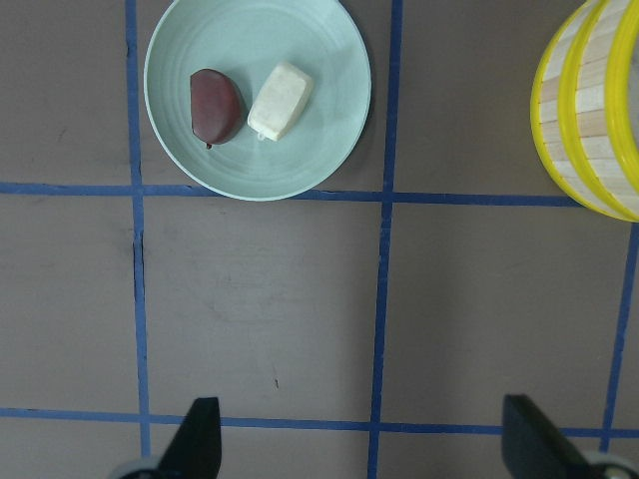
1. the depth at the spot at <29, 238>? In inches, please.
18.0 in
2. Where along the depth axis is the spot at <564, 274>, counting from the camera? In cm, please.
45.4 cm
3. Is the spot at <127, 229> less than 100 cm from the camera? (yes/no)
yes
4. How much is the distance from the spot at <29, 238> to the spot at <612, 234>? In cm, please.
57.2 cm
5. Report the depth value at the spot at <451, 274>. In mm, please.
456 mm
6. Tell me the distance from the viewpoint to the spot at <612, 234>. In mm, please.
446 mm
